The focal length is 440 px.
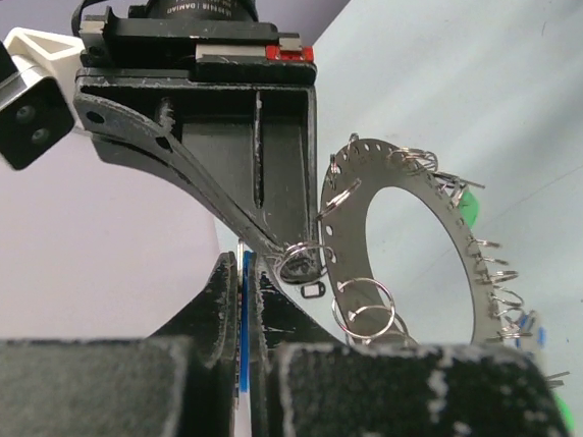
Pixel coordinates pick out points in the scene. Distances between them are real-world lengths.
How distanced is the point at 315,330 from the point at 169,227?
78.8cm

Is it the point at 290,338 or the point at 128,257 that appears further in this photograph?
the point at 128,257

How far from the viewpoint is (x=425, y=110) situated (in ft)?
1.84

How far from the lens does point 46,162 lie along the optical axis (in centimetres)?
74.4

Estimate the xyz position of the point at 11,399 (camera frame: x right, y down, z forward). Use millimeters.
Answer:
(-20, 13, 30)

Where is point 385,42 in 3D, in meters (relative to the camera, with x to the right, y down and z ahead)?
(0.132, -0.251, 0.632)

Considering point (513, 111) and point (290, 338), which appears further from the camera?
point (513, 111)

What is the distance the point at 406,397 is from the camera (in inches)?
1.31

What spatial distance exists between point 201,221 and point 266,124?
731mm

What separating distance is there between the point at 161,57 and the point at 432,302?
0.42m

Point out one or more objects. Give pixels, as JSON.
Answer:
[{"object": "keyring", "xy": [348, 224]}, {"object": "small split ring", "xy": [297, 253]}]

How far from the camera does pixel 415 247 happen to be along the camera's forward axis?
21.16 inches

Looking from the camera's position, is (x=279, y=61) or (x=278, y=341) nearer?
(x=278, y=341)

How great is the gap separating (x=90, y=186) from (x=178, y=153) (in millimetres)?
680

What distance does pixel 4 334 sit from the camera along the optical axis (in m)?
0.56

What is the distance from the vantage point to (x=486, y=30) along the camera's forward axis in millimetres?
517

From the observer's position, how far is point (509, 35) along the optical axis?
1.625 feet

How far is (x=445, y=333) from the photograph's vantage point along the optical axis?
49.1cm
